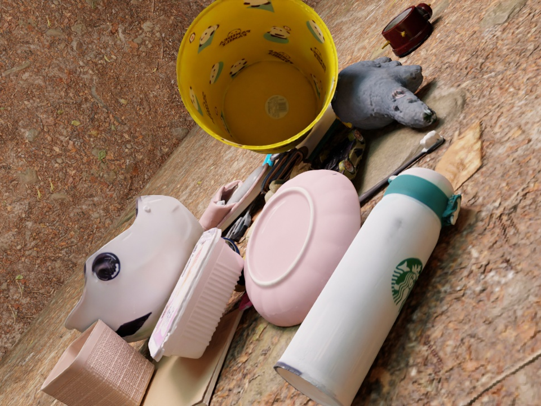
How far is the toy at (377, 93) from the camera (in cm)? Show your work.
Endpoints: (334, 111), (434, 111)
Real span: about 15.5 cm
Span in pixels = 434 - 334 = 100 px
Focal length: about 520 px
Depth = focal length * real span / span in pixels = 520 * 15.5 / 100 = 80.6 cm
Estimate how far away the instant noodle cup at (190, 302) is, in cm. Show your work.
Endpoints: (220, 231), (156, 361)
Real span: about 18.9 cm
Span in pixels = sqrt((220 - 156)^2 + (361 - 231)^2) = 145 px
Depth = focal length * real span / span in pixels = 520 * 18.9 / 145 = 67.8 cm
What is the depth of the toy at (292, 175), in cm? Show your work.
Endpoints: (308, 163), (242, 239)
Real span: about 15.3 cm
Span in pixels = sqrt((308 - 242)^2 + (239 - 163)^2) = 101 px
Depth = focal length * real span / span in pixels = 520 * 15.3 / 101 = 78.8 cm
